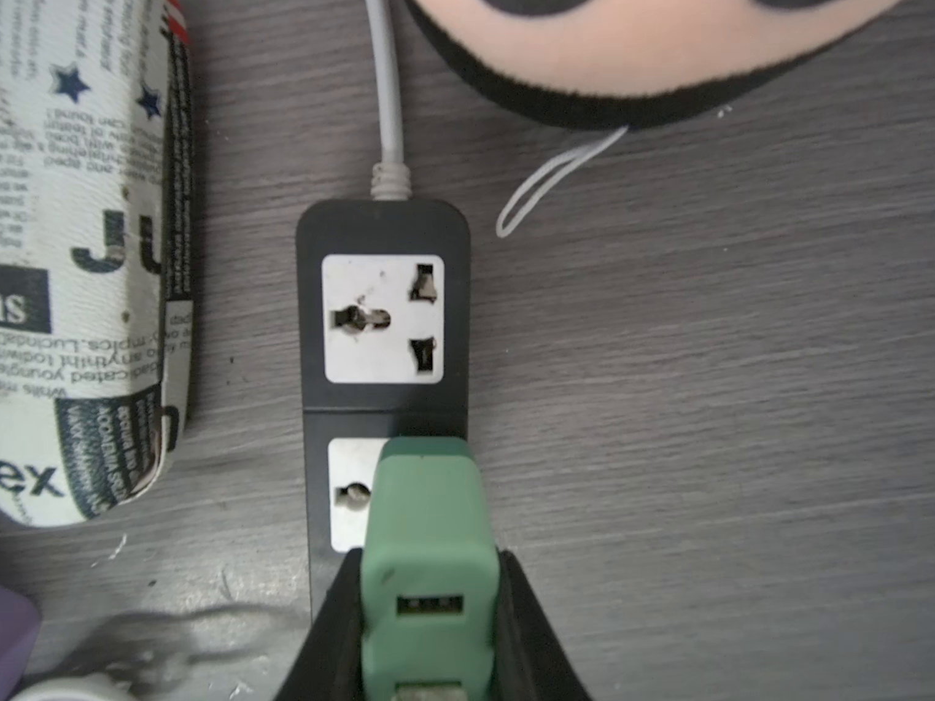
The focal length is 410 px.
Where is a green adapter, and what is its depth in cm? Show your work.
Location: (430, 553)
Endpoints: (360, 569), (499, 569)
Apparent size = 499 - 360 = 139 px
True size ≈ 2.4 cm
Depth = focal length × true size / apparent size = 410 × 2.4 / 139 = 7.1 cm
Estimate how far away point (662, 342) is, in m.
0.146
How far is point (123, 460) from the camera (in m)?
0.123
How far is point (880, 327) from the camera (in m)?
0.144
